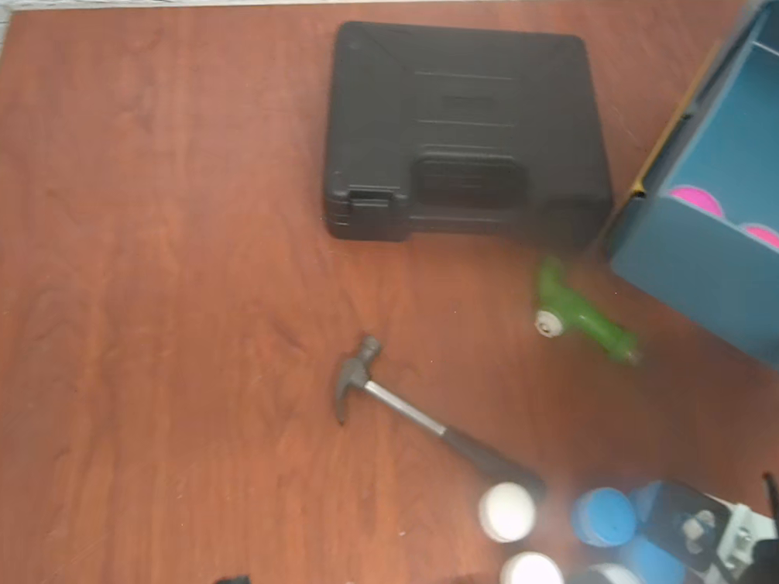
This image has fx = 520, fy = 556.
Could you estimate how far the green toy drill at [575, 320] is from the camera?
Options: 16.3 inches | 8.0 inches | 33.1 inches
16.3 inches
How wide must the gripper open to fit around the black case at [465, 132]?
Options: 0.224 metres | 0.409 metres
0.224 metres
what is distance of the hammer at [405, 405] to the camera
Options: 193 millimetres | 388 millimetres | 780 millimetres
388 millimetres
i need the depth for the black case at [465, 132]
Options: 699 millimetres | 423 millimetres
423 millimetres
